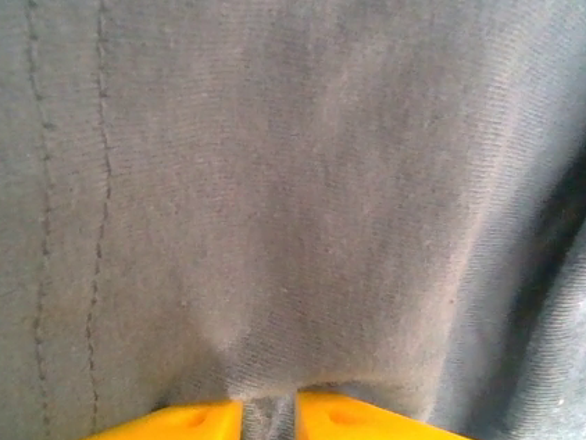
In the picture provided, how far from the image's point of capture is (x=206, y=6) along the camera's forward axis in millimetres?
59

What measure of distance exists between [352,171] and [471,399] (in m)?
0.063

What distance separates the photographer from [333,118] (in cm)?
7.1

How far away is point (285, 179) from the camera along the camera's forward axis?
0.071m

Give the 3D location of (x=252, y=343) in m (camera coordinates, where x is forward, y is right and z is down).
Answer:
(0.078, -0.006, 0.018)

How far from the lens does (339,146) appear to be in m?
0.073

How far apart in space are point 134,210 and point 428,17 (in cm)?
4.5

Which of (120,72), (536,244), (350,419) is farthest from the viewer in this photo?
(536,244)

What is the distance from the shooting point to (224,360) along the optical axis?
0.253 ft

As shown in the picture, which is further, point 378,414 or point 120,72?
point 378,414

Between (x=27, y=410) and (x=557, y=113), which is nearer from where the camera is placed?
(x=27, y=410)

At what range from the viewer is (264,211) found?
72 millimetres

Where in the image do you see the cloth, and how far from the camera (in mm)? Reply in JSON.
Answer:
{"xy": [268, 417], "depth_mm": 84}

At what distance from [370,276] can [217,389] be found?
0.027 meters

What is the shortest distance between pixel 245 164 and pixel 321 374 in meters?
0.035

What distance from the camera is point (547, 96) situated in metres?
0.087

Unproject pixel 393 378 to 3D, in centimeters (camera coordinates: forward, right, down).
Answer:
(8.9, 1.6, 2.6)

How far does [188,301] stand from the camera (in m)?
0.071

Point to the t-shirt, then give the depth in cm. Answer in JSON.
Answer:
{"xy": [282, 125], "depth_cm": 6.9}
